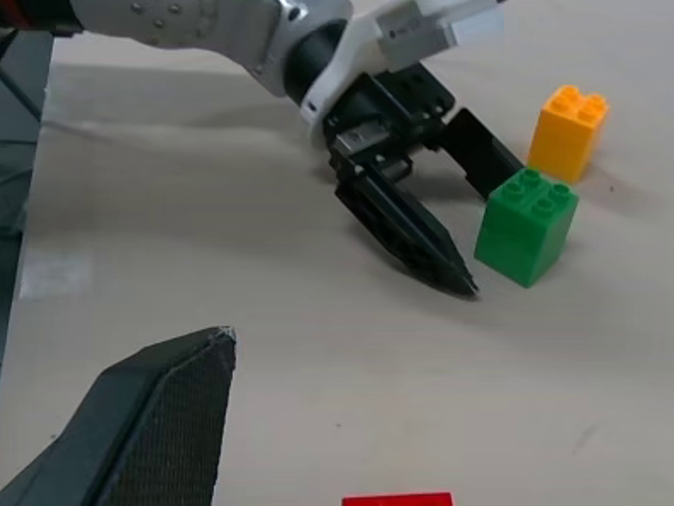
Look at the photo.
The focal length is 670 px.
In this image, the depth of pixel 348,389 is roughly 25 centimeters.
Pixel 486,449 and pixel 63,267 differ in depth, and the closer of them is pixel 486,449.
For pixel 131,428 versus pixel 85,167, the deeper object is pixel 85,167.
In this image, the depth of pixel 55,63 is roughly 41 centimeters.
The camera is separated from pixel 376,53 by 28 centimeters.
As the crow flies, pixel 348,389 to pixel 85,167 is 19 centimeters.
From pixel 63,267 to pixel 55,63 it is 17 centimeters.
